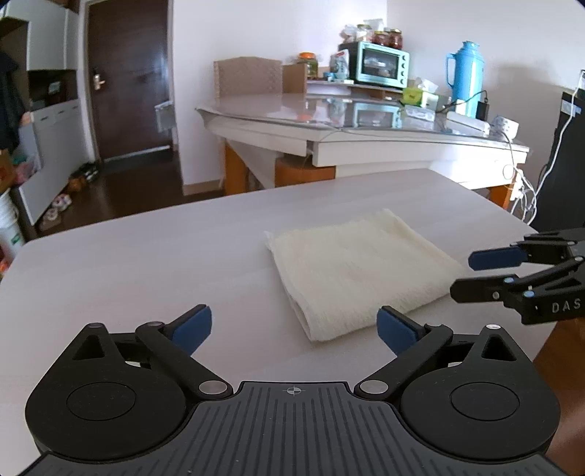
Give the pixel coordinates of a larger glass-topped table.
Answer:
(365, 121)

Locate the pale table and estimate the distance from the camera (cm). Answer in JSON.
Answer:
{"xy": [146, 264], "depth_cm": 25.4}

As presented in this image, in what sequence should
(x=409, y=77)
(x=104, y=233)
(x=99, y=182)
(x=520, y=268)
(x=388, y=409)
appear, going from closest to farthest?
1. (x=388, y=409)
2. (x=520, y=268)
3. (x=104, y=233)
4. (x=409, y=77)
5. (x=99, y=182)

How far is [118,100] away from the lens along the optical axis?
2.346 meters

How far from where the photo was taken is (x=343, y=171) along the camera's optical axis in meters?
0.454

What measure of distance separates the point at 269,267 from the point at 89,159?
10.889ft

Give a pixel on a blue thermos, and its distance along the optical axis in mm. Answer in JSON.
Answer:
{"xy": [466, 74], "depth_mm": 741}

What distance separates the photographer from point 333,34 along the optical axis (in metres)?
1.546

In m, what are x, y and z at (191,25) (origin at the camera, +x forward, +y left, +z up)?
(1.221, 0.633, 1.352)

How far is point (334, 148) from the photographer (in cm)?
40.7

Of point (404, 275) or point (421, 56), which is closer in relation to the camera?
point (404, 275)

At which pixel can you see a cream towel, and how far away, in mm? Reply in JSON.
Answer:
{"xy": [354, 271], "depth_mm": 244}

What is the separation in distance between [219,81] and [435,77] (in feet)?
4.490

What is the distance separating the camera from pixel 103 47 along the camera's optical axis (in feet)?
6.266

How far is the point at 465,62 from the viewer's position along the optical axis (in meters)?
0.718

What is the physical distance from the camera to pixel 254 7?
1.279m

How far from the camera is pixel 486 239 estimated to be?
30.6 cm

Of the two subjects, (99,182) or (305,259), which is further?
(99,182)

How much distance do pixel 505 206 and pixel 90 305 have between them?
1236 mm

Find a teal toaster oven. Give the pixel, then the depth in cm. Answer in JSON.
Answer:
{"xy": [382, 66], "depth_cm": 152.9}

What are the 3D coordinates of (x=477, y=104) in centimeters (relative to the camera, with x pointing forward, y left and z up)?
(68.2, -62.5, 46.5)

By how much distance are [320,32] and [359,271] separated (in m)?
1.975
